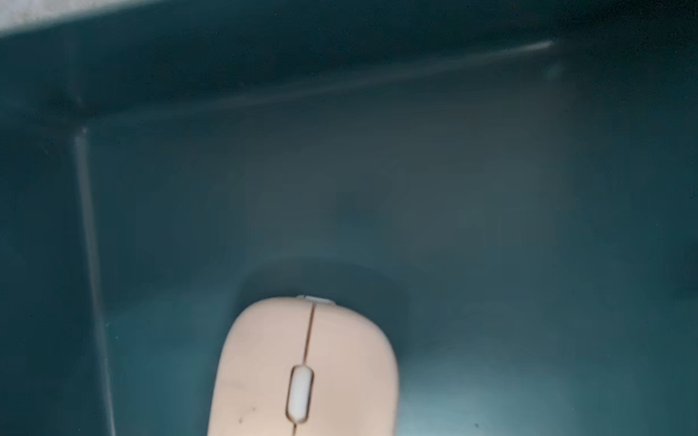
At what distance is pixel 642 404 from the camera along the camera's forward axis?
0.130 meters

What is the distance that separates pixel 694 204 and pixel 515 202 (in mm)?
42

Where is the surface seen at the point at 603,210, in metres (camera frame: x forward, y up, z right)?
(0.130, 0.001, 0.070)

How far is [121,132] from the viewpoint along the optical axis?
0.137 metres

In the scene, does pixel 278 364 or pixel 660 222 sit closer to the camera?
pixel 278 364

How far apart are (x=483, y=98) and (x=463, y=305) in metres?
0.059

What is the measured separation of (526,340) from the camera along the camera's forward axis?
0.131 m

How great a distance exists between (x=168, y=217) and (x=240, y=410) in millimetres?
74

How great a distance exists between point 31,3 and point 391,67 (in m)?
0.147

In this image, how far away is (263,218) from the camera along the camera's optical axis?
0.135m

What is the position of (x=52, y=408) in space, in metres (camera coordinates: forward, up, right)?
(0.106, -0.060, -0.100)

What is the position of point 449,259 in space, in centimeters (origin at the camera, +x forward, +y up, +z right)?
(13.2, -1.3, 3.0)

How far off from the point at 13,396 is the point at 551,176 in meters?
0.172

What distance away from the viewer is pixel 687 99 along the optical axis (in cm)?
12.9

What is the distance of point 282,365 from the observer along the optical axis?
0.102m

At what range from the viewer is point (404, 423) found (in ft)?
0.436

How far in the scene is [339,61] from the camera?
0.124m

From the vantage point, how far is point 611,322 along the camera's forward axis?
13.0 centimetres

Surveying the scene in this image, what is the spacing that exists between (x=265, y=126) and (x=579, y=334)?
115mm

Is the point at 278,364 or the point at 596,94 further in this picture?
the point at 596,94
